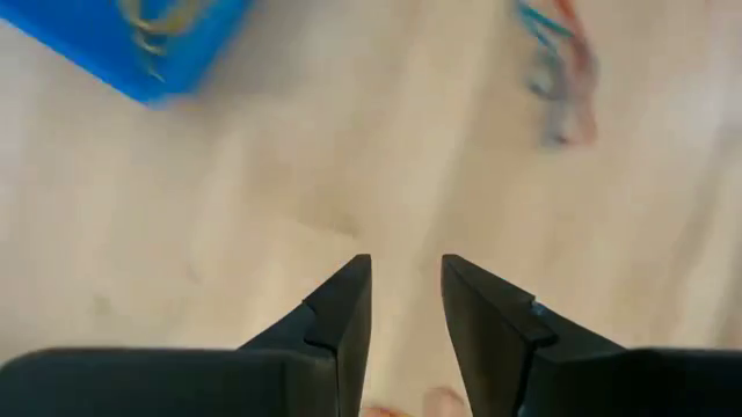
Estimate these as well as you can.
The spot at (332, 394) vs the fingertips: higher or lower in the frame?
lower
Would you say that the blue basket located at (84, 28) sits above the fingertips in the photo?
yep
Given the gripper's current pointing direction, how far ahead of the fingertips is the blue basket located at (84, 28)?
5.0 inches
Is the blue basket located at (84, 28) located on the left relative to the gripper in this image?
yep
